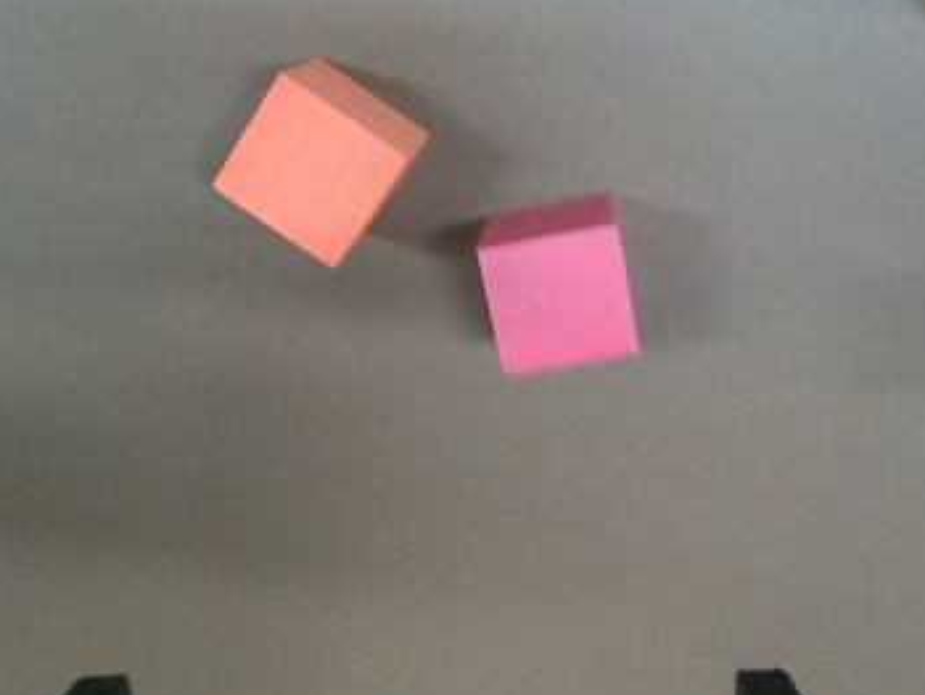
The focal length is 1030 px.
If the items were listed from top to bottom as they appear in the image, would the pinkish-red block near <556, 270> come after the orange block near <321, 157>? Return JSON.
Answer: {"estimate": "yes"}
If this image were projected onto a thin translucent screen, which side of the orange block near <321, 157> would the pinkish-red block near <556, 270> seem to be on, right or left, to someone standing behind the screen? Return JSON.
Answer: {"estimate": "left"}
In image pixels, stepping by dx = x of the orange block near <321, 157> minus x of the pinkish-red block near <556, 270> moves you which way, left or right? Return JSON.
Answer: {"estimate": "left"}
